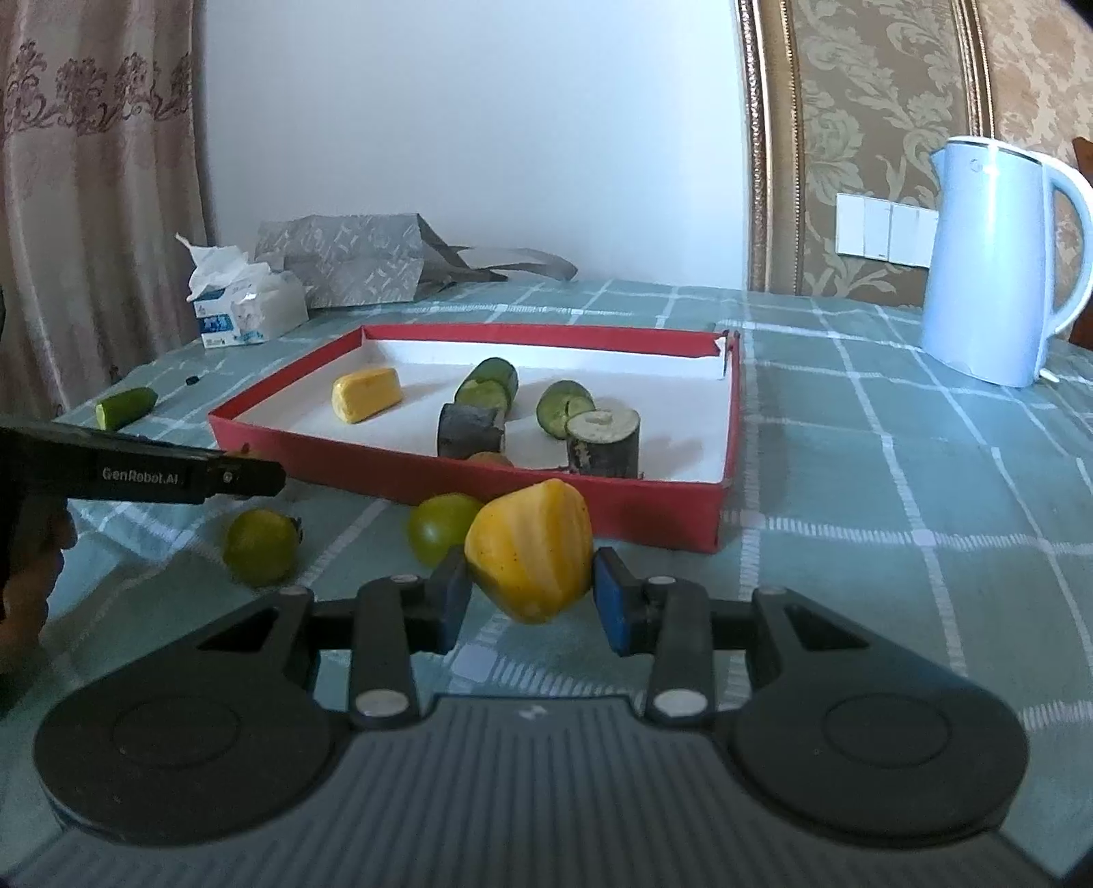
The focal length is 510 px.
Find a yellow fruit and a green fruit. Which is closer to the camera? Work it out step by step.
Yellow fruit: pixel (529, 541), depth ≈ 12.1 cm
Green fruit: pixel (438, 525), depth ≈ 19.0 cm
Comparison: 12.1 < 19.0
Closer to the camera: yellow fruit
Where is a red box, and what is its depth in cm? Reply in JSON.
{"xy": [650, 513], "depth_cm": 19.8}
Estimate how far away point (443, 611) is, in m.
0.090
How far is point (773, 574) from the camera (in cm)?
18.4
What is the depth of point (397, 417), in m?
0.333
